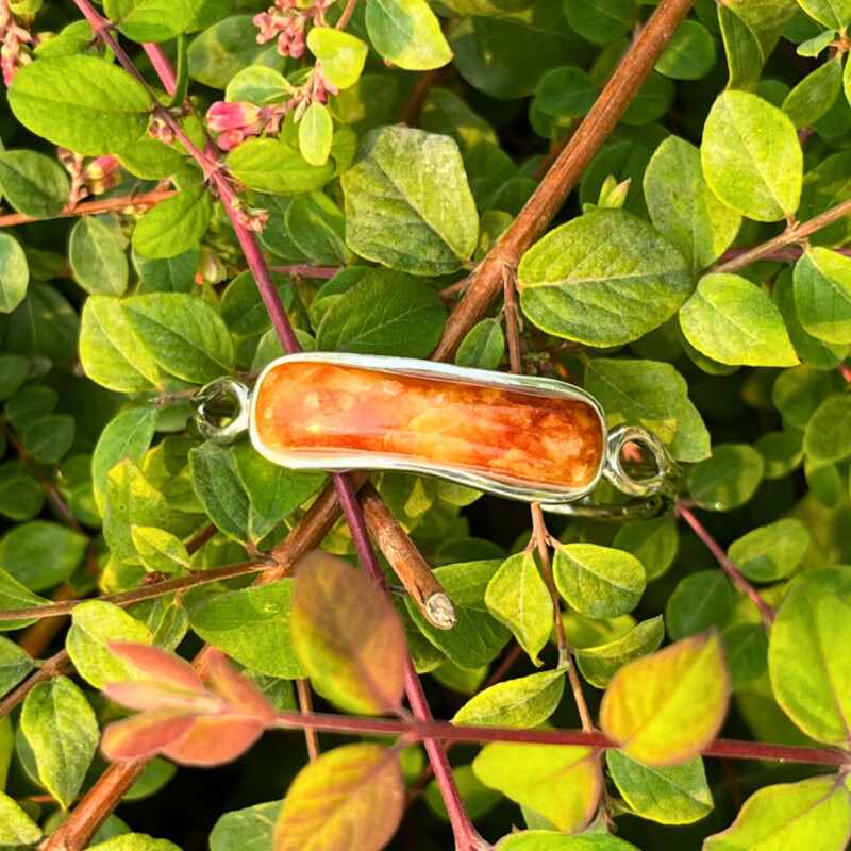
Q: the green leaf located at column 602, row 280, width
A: 1.7 cm.
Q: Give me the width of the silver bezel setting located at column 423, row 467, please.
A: 1.4 cm.
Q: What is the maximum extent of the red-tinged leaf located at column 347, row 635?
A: 1.7 cm.
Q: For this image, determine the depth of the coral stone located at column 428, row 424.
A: 17.9 cm.
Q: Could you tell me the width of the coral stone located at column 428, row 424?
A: 1.0 cm.
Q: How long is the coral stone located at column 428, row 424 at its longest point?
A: 4.1 cm.
